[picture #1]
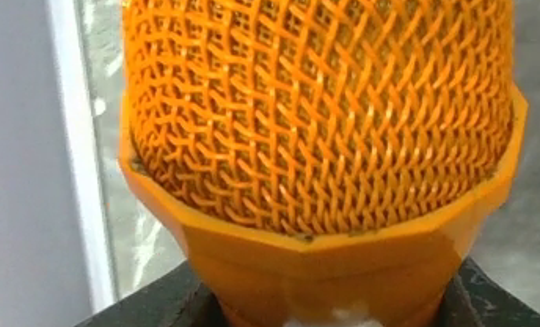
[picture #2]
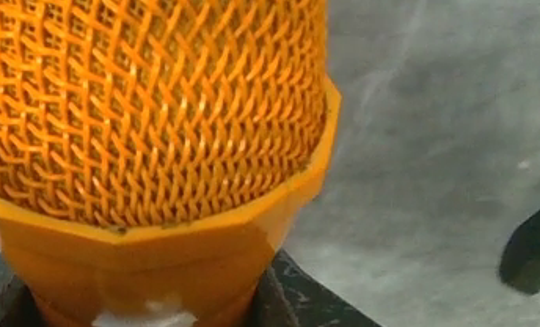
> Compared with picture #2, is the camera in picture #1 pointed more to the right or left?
left
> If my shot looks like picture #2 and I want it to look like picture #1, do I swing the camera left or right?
left
